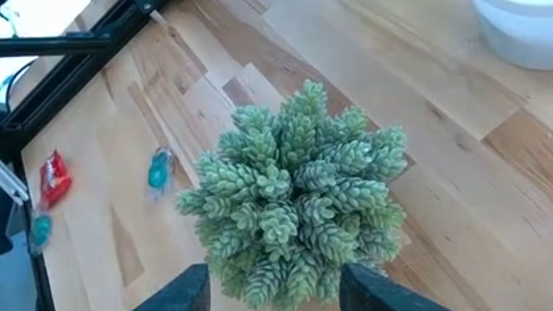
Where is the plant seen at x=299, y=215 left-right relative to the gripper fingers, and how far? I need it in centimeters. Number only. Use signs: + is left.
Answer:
-2.4
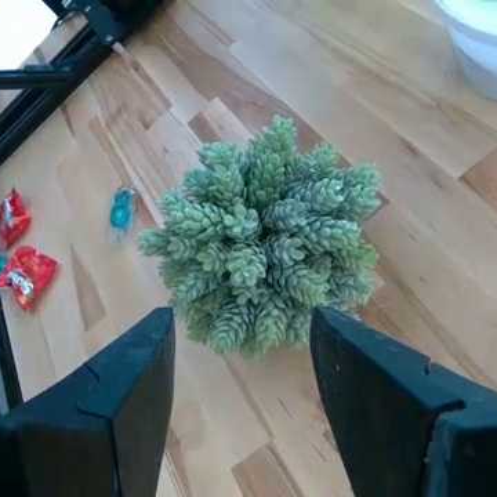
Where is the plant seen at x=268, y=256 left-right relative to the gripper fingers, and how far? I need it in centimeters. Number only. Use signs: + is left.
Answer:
-2.4
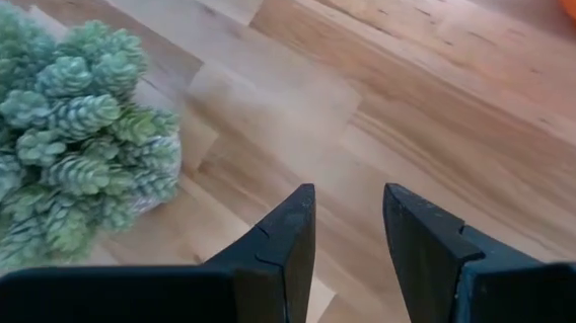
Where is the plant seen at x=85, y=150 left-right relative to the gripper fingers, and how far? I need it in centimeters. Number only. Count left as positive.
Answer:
13.8
